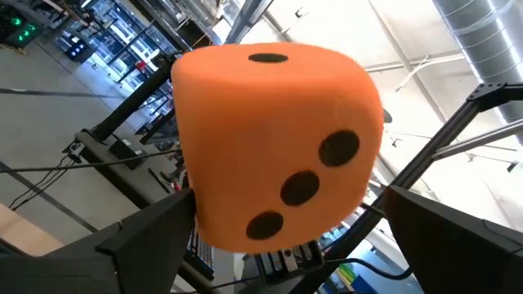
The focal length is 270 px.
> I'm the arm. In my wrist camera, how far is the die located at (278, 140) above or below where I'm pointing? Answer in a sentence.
In end-effector coordinates, the vertical delta from the gripper's pointing axis to the die located at (278, 140) is 2.8 cm up.
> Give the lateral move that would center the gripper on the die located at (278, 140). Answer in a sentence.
Measured left/right from the fingertips, the die located at (278, 140) sits 0.5 cm to the left.
